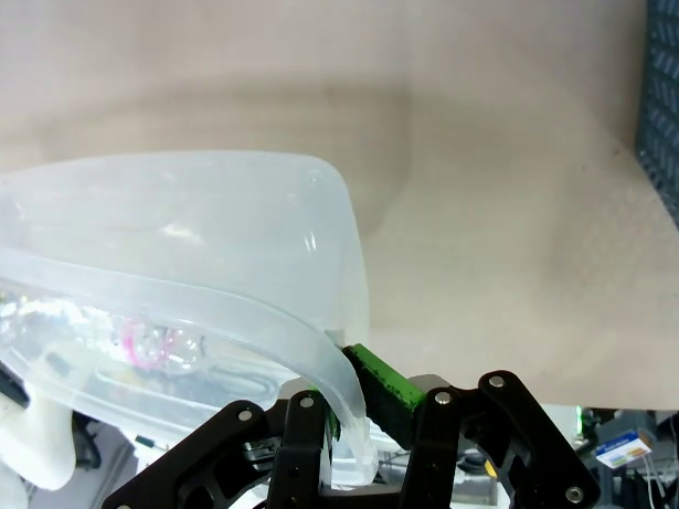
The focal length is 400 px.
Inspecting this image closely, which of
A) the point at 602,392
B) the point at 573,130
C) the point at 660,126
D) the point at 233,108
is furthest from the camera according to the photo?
the point at 602,392

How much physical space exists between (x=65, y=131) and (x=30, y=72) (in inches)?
2.93

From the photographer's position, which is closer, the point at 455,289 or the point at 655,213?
the point at 655,213

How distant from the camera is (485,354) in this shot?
351mm

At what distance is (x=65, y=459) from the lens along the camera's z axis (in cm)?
48.0

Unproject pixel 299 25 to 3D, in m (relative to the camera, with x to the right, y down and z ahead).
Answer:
(-0.023, -0.137, 0.213)

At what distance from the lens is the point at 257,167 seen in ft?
0.86

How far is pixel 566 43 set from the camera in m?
0.18

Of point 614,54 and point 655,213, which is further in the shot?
point 655,213

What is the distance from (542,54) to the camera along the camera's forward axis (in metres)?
0.19

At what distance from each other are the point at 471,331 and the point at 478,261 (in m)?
0.08

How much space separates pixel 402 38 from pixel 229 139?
0.447 ft

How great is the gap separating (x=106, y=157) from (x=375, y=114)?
223 millimetres

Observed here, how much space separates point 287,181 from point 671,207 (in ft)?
0.78

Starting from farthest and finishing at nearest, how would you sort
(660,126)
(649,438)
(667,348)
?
(649,438)
(667,348)
(660,126)

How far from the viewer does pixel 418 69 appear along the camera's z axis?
21.4 centimetres

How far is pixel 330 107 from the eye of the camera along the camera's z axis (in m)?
0.24

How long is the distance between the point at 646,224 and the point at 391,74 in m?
0.21

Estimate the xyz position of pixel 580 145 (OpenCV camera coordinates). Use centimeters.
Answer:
(15.1, -6.9, 21.4)

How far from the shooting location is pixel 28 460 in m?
0.44

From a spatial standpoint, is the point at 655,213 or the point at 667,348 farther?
the point at 667,348

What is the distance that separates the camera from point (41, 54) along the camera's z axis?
0.825 feet

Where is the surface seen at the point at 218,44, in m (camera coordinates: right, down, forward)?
(-0.079, -0.137, 0.229)
